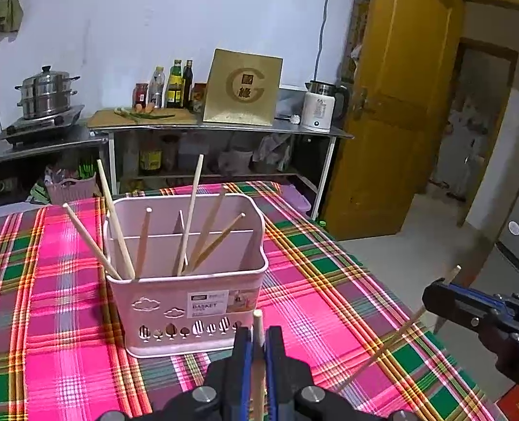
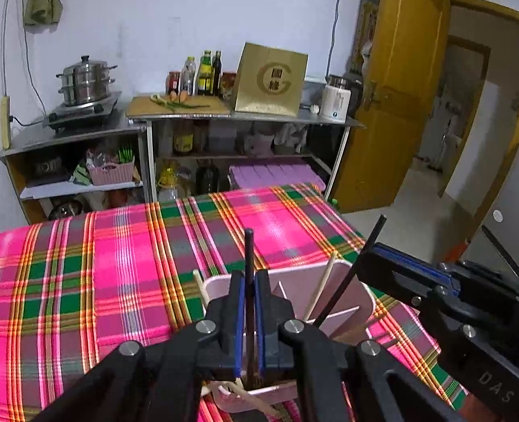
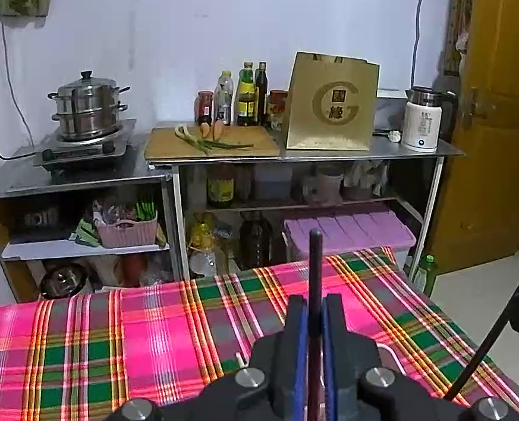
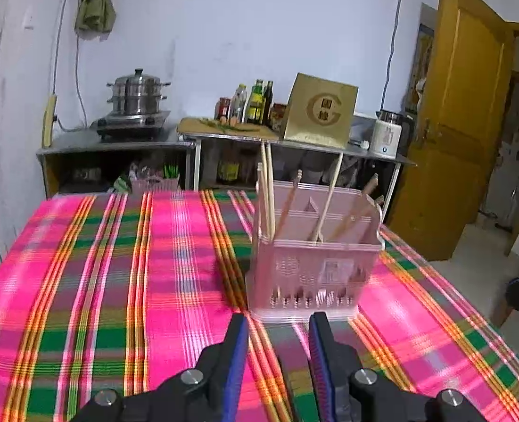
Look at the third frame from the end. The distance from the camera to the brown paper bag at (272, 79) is 0.9 m.
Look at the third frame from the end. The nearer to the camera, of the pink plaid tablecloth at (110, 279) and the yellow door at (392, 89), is the pink plaid tablecloth.
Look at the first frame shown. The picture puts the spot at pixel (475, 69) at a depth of 2.6 m.
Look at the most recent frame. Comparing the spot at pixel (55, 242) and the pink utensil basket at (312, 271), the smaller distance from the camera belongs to the pink utensil basket at (312, 271).
